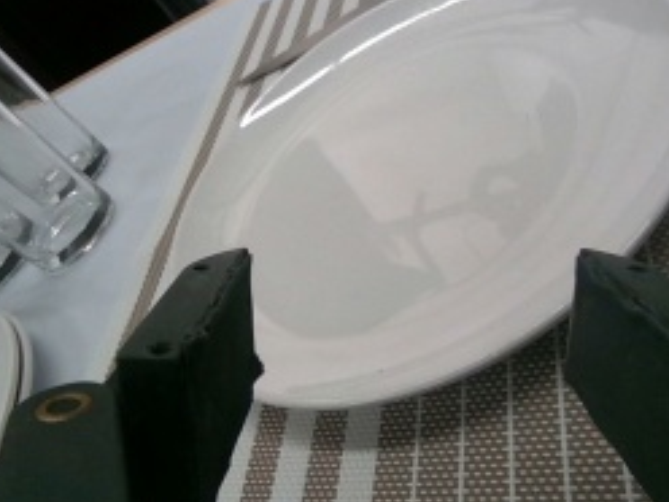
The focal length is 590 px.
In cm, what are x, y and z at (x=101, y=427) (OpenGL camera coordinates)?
(-2.5, -1.9, -6.4)

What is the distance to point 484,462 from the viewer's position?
141 millimetres

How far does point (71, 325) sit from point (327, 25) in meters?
0.214

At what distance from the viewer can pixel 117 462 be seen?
5.9cm

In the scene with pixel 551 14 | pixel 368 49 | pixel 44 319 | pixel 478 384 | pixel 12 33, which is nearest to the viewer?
pixel 478 384

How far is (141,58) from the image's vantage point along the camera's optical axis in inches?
19.73

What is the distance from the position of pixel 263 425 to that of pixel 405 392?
0.063 metres

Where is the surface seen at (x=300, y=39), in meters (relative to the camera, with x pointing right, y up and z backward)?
(-0.019, 0.125, -0.349)

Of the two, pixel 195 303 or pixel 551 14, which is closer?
pixel 195 303

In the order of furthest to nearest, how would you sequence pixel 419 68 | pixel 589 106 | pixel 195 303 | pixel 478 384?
1. pixel 419 68
2. pixel 589 106
3. pixel 478 384
4. pixel 195 303

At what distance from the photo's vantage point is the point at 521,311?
0.455 ft

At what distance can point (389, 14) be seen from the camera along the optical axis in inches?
10.67

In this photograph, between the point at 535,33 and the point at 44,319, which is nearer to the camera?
the point at 535,33

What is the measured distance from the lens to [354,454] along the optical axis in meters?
0.162

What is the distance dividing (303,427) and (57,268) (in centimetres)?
21.6

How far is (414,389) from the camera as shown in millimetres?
142

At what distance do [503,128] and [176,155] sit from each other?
8.13 inches

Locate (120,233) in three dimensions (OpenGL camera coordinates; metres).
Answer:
(-0.116, 0.009, -0.323)

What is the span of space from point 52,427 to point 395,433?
0.110 m

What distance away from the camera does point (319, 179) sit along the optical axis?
0.247m

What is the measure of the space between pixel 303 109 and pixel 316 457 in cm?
16.9

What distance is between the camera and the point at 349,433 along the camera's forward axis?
0.167m

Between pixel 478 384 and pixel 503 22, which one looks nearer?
pixel 478 384
